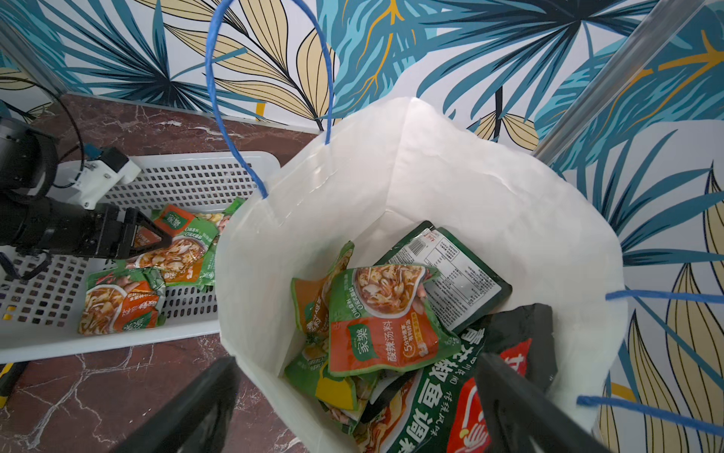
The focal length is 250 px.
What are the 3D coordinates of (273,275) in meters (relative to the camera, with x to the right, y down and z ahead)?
(-0.080, 0.047, 0.248)

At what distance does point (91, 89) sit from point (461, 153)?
88.3 centimetres

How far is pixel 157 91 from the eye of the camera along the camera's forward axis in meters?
0.611

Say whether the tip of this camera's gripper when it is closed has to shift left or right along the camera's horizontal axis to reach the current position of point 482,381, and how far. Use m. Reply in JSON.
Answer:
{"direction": "right", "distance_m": 0.045}

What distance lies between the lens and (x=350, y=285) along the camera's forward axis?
0.340 m

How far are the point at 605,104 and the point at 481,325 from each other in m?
0.491

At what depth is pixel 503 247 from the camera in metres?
0.306

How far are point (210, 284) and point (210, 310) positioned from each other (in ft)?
0.125

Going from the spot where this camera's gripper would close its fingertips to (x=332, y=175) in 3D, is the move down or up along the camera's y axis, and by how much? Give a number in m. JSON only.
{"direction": "up", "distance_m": 0.097}

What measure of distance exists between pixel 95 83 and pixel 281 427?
82.5cm

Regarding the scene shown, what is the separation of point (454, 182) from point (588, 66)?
0.404 m

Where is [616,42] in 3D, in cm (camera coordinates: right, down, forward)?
(43.9, -28.2, 42.7)

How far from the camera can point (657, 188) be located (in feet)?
1.220

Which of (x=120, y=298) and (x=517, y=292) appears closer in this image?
(x=517, y=292)

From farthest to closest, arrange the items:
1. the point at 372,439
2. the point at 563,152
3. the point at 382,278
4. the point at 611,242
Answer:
the point at 563,152 → the point at 382,278 → the point at 372,439 → the point at 611,242

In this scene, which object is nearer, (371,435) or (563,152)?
(371,435)

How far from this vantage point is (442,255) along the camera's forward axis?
0.330 meters

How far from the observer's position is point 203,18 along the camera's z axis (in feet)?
1.565

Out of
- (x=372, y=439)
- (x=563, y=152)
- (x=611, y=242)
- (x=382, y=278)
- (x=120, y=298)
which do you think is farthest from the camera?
(x=563, y=152)

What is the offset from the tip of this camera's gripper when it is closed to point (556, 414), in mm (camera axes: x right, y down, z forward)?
(50, -6, -31)

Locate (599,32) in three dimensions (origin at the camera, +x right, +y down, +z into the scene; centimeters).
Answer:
(40.3, -29.3, 41.9)

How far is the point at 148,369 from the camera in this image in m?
0.361

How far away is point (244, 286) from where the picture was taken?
0.197 meters

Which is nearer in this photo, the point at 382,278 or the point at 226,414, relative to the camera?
the point at 226,414

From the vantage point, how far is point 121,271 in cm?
39.0

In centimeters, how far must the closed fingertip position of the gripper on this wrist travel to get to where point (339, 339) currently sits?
22.3

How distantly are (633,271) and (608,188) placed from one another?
139mm
